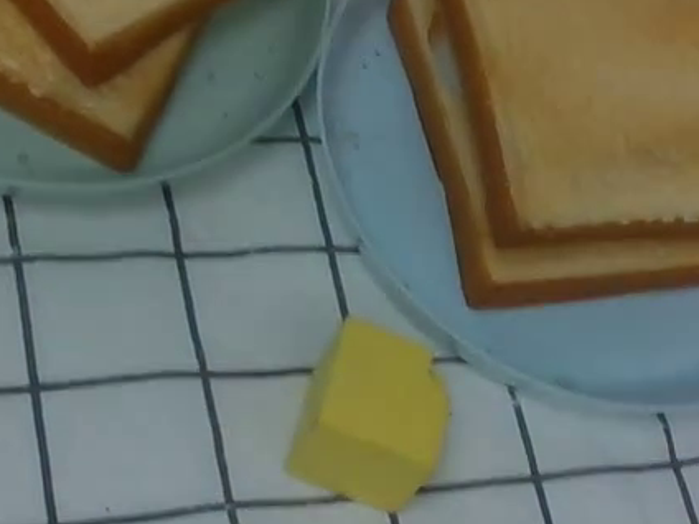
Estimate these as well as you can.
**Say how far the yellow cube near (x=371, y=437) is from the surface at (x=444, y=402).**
approx 2.5 cm

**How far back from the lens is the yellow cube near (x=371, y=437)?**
About 39.2 cm.

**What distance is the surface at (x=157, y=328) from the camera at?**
Around 42.7 cm.

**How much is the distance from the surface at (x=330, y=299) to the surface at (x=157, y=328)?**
~5.6 cm

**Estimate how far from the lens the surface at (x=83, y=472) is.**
Close to 39.9 cm.

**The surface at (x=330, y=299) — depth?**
About 45.1 cm from the camera.

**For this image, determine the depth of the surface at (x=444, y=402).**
It's roughly 40.6 cm from the lens.

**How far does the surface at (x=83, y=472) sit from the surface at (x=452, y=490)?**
I'd say 10.8 cm.

